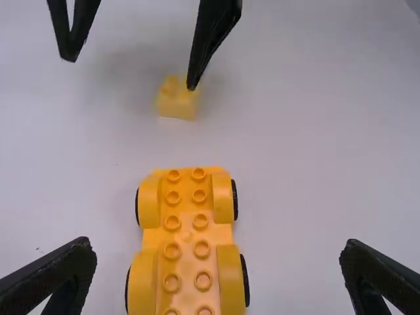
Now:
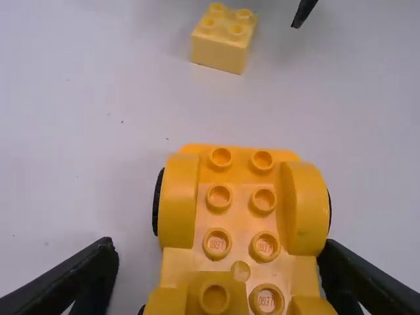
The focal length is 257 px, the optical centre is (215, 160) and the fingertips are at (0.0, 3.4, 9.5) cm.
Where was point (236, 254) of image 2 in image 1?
[184, 227]
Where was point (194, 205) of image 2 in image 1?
[158, 203]
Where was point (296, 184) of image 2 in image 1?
[213, 183]
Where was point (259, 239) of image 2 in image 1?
[197, 217]
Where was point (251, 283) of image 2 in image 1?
[193, 241]
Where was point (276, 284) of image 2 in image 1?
[207, 240]
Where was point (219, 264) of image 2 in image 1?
[174, 233]
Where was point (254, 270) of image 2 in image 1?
[194, 234]
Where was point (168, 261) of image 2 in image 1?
[146, 236]
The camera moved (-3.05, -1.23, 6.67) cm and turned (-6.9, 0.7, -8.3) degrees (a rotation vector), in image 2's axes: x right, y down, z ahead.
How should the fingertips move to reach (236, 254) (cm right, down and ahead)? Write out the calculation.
In image 1: (184, 227)
Lens distortion: small
Corrected for the turn = (184, 227) rotated by (6.9, -0.7, 8.3) degrees = (175, 190)
Shift in y = 190 − 254 = -64 px
Pixels from centre = 190 − 160 = 30 px
Depth = (focal length × move down − pixels from centre × move ahead) / shift = (257 × (-1.23) − 30 × 6.67) / (-64) = (-316.11 − 200.1) / (-64) = -516.21 / (-64) = 8.1 cm
Right of the camera = (x − centre x) × depth / focal length = (236 − 215) × 8.1 / 257 = 0.7 cm
Down from the camera = (y − centre y) × depth / focal length = (254 − 160) × 8.1 / 257 = 3.0 cm
Offset = (right, down, depth) − fingertips = (0.7, 3.0, 8.1) − (0.0, 3.4, 9.5) = (0.7, -0.4, -1.4) cm
Would the fingertips close on that exact spot? maybe
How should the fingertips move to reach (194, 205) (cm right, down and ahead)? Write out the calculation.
In image 1: (158, 203)
Lens distortion: small
Corrected for the turn = (158, 203) rotated by (6.9, -0.7, 8.3) degrees = (152, 163)
Shift in x = 152 − 194 = -42 px
Pixels from centre = 152 − 215 = -63 px
Depth = (focal length × move right − pixels from centre × move ahead) / shift = (257 × (-3.05) − (-63) × 6.67) / (-42) = (-783.85 − (-420.21)) / (-42) = -363.64 / (-42) = 8.7 cm
Right of the camera = (x − centre x) × depth / focal length = (194 − 215) × 8.7 / 257 = -0.7 cm
Down from the camera = (y − centre y) × depth / focal length = (205 − 160) × 8.7 / 257 = 1.5 cm
Offset = (right, down, depth) − fingertips = (-0.7, 1.5, 8.7) − (0.0, 3.4, 9.5) = (-0.7, -1.9, -0.8) cm
Would the fingertips close on that exact spot? no
